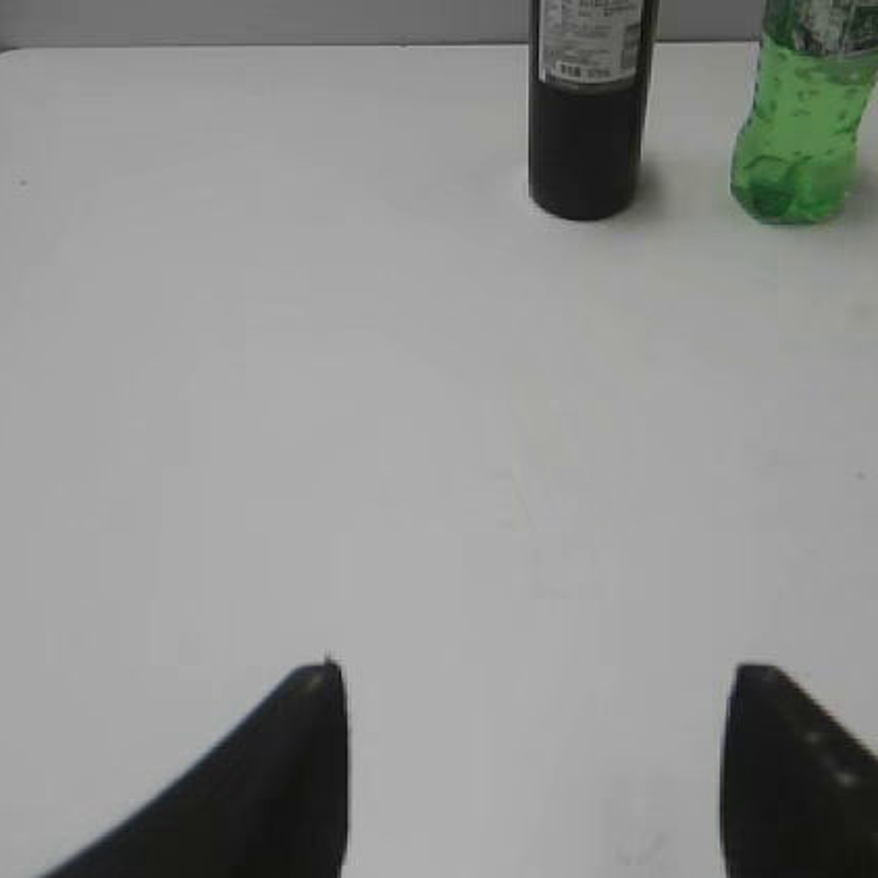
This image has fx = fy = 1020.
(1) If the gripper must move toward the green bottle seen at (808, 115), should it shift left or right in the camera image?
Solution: Right
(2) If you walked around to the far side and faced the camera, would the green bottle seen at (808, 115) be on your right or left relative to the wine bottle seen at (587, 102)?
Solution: Left
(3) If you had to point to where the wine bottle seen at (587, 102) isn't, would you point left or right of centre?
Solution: Left
